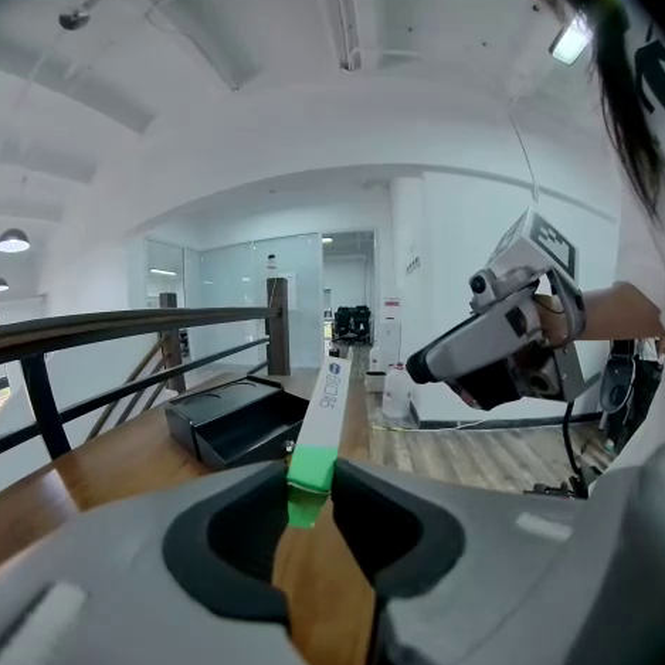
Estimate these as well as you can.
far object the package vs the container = container
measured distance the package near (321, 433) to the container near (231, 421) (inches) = 13.2
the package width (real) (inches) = 0.8
